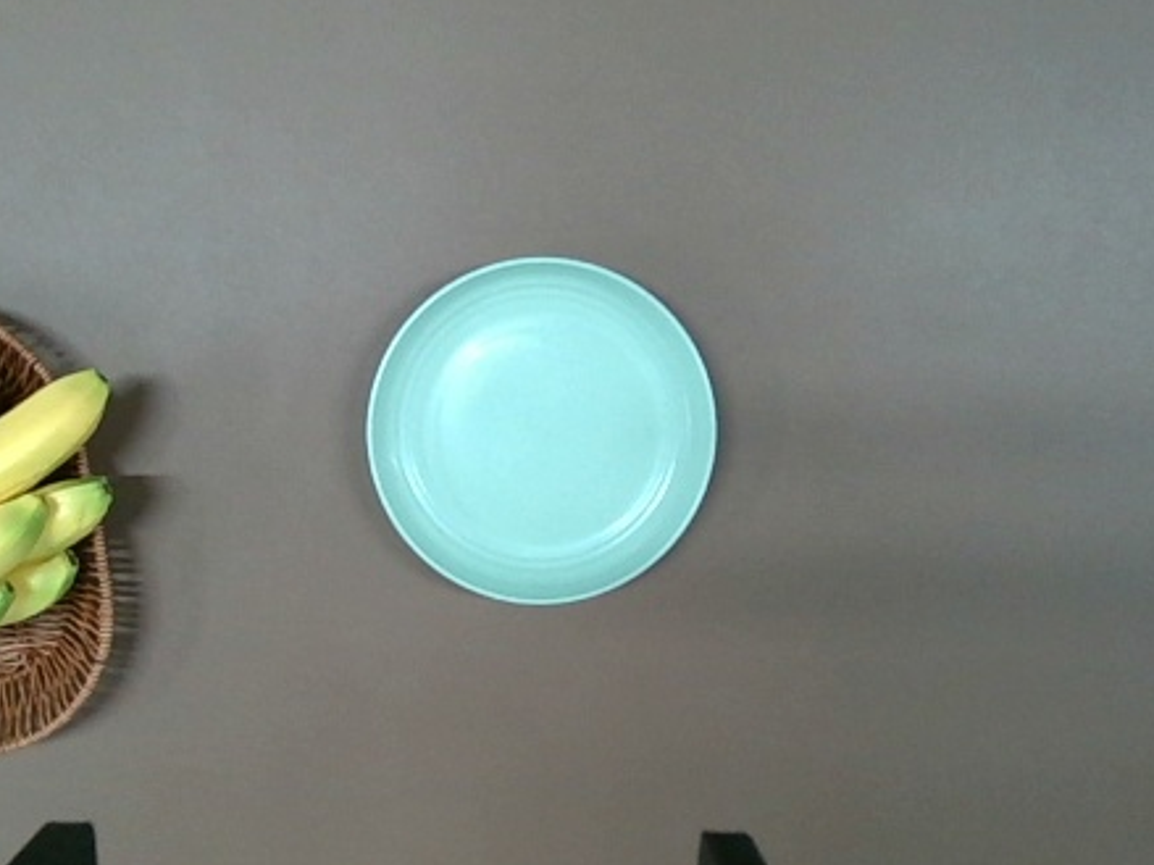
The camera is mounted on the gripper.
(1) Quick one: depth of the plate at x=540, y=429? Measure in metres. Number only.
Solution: 0.601
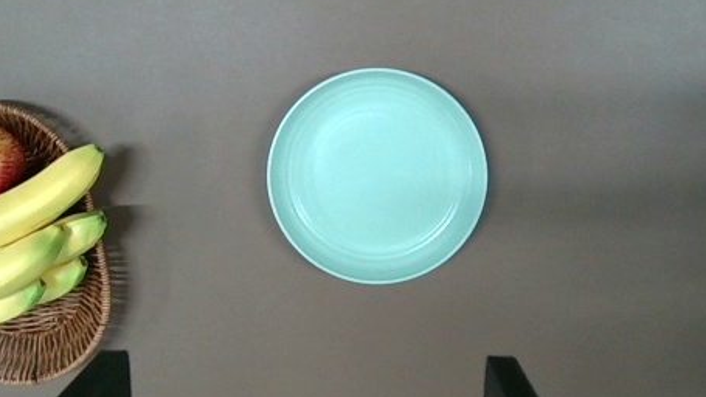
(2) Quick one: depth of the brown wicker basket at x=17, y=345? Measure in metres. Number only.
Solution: 0.599
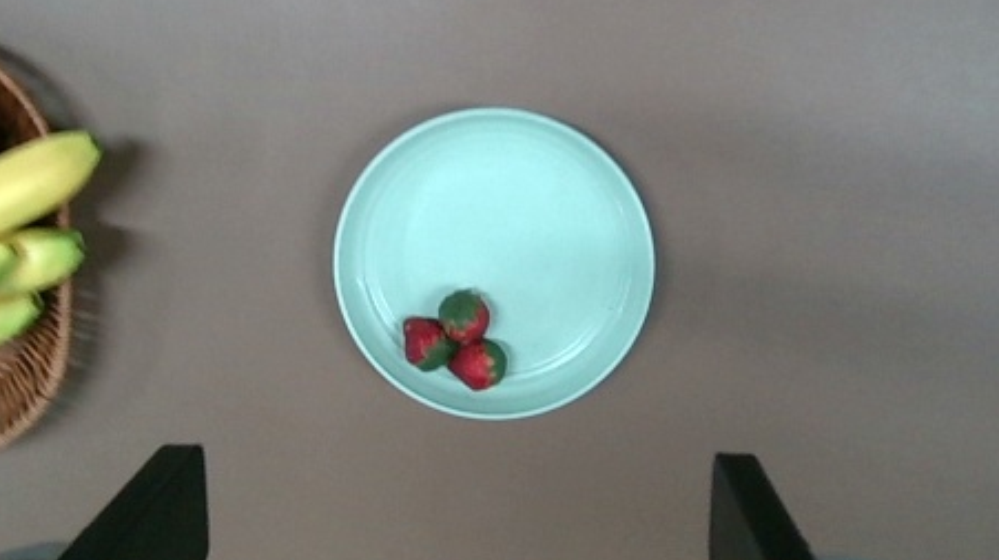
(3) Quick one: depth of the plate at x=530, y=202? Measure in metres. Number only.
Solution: 0.547
